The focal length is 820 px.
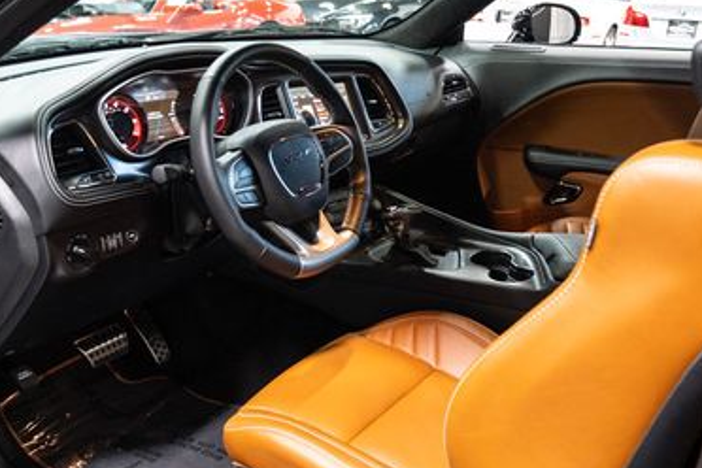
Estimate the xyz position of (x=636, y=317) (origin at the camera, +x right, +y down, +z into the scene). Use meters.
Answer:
(0.30, 0.09, 0.84)

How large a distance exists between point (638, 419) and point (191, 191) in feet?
3.74

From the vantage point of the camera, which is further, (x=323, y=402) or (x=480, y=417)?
(x=323, y=402)

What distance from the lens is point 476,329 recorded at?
1.73m

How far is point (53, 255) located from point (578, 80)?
1.76 m

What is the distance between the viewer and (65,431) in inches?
82.1

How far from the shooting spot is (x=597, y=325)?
87 centimetres

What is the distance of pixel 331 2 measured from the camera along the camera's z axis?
9.89ft

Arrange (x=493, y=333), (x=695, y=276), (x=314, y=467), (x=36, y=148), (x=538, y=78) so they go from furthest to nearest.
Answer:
1. (x=538, y=78)
2. (x=493, y=333)
3. (x=36, y=148)
4. (x=314, y=467)
5. (x=695, y=276)

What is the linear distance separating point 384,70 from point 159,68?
0.90 metres

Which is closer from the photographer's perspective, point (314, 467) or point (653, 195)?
point (653, 195)

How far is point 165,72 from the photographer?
1.87 meters

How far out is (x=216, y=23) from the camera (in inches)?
102

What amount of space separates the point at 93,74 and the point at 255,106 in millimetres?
344

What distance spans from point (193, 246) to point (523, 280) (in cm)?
79

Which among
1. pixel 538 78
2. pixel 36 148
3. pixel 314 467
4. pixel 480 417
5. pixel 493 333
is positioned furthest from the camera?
pixel 538 78

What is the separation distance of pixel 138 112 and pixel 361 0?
1473 millimetres

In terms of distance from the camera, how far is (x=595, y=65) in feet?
8.60

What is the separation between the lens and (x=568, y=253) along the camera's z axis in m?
2.08

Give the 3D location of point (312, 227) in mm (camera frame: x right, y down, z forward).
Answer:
(-78, -13, 1732)

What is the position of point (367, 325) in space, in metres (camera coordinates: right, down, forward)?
(0.04, 0.25, 2.21)

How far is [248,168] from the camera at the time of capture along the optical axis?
1607mm

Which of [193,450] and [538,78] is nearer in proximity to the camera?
[193,450]
